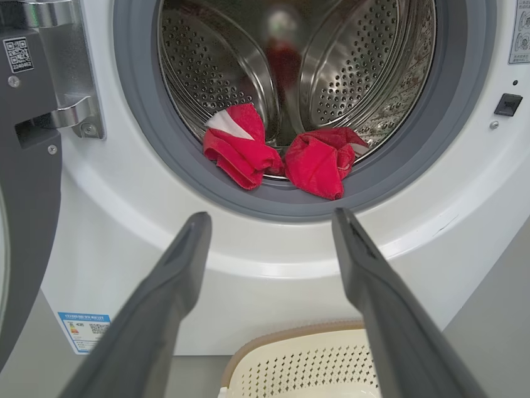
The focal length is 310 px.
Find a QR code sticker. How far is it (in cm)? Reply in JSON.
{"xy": [17, 54], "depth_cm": 17.6}
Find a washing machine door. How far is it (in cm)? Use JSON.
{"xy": [26, 197], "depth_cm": 20.0}
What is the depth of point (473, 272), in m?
0.395
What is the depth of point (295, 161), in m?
0.371
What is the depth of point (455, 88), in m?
0.275
